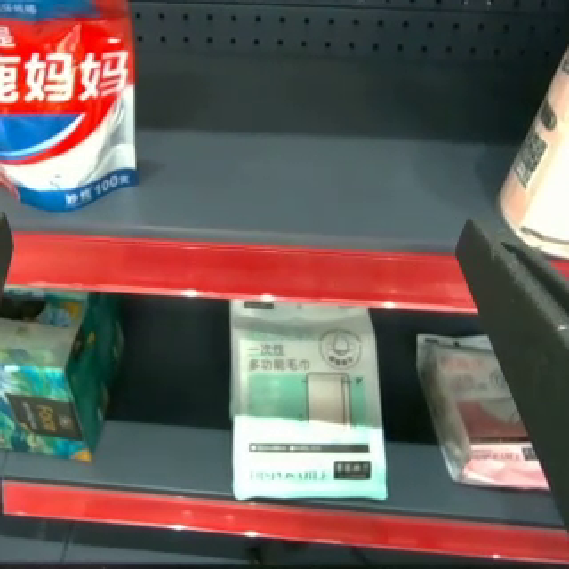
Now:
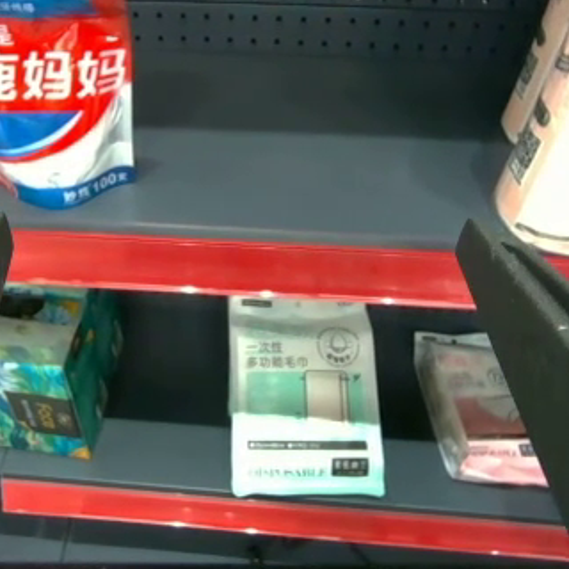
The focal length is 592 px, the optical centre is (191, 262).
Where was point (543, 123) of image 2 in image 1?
[549, 126]
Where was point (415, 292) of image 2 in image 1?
[416, 296]
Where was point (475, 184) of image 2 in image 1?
[480, 187]
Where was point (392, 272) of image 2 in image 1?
[394, 276]
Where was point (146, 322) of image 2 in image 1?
[147, 325]
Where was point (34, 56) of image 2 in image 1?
[36, 57]
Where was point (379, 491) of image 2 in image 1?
[381, 494]
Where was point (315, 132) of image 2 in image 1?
[318, 134]
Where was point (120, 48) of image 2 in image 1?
[122, 50]
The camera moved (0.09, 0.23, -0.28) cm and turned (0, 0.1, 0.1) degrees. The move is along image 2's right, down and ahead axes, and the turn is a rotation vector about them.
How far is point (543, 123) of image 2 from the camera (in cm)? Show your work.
In image 1: (549, 126)
Lens distortion: small
Corrected for the turn = (549, 126) rotated by (0, -0.1, -0.1) degrees = (547, 126)
Parallax in x = 547 − 543 = 4 px, too small to triangulate
Depth ≈ 36.3 cm
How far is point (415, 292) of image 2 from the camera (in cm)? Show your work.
In image 1: (416, 296)
Lens distortion: small
Corrected for the turn = (416, 296) rotated by (0, -0.1, -0.1) degrees = (415, 296)
Parallax in y = 296 − 292 = 4 px, too small to triangulate
Depth ≈ 39.9 cm
